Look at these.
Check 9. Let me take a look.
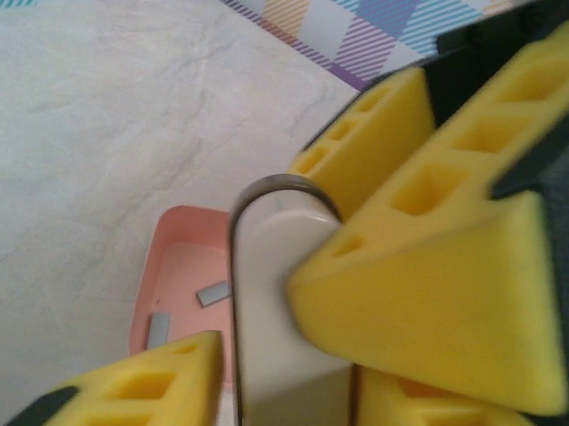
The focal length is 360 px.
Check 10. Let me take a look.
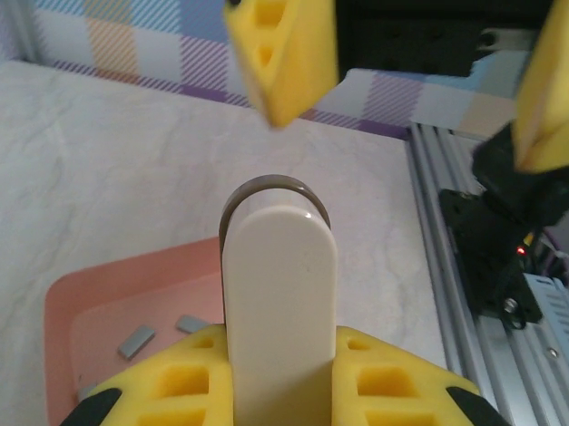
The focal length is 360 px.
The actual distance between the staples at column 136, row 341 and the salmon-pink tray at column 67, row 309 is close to 2.4 inches.
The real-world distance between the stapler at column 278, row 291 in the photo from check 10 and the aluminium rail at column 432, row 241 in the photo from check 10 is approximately 15.7 inches.
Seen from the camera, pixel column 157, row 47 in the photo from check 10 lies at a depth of 25.8 inches.
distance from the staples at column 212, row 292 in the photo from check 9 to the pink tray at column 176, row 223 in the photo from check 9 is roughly 2.5 inches
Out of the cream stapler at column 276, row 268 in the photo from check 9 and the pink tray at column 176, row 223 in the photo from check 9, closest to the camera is the cream stapler.
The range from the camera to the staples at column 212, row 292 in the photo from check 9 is 11.0 inches.
